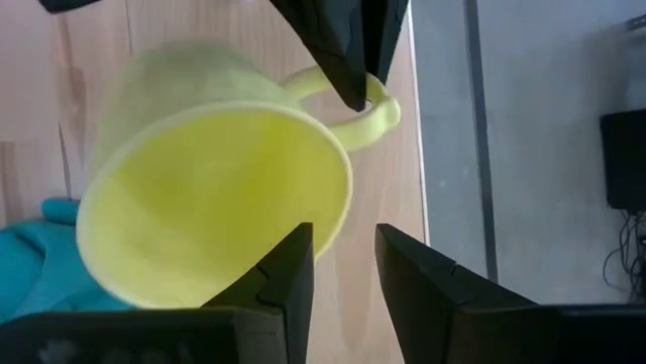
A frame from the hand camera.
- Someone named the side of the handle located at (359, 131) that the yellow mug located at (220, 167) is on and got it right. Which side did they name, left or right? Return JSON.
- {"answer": "left"}
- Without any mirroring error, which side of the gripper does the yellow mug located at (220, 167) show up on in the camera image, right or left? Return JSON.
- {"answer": "left"}
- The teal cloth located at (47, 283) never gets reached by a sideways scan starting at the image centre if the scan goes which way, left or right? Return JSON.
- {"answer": "right"}
